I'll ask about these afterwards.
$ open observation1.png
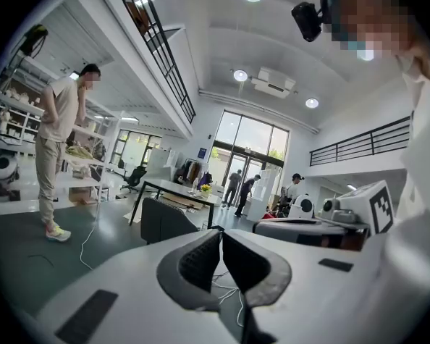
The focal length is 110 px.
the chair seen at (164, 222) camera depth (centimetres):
62
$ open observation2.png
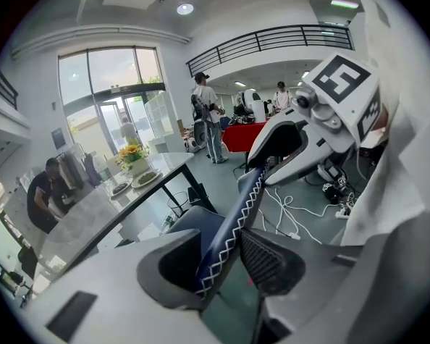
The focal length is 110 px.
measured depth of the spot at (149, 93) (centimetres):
319
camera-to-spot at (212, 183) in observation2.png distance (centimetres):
168
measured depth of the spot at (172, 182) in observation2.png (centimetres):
209
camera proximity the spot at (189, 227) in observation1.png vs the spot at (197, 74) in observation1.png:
spot at (189, 227) in observation1.png
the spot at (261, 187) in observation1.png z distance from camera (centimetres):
393
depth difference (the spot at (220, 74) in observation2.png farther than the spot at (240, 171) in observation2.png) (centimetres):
161
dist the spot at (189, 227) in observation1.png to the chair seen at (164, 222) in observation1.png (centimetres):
16
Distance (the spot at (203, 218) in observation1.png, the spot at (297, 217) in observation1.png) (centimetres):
214
